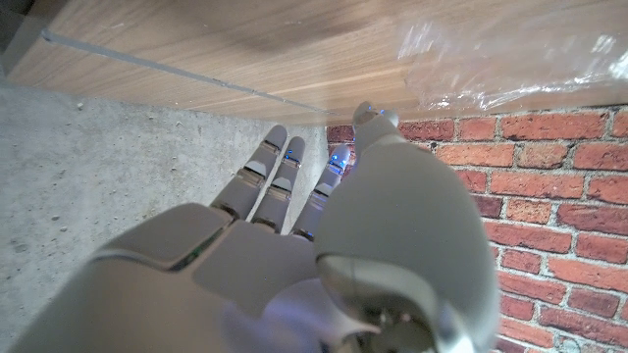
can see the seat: 0
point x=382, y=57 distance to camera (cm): 21
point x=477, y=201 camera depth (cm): 64
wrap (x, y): x=510, y=54
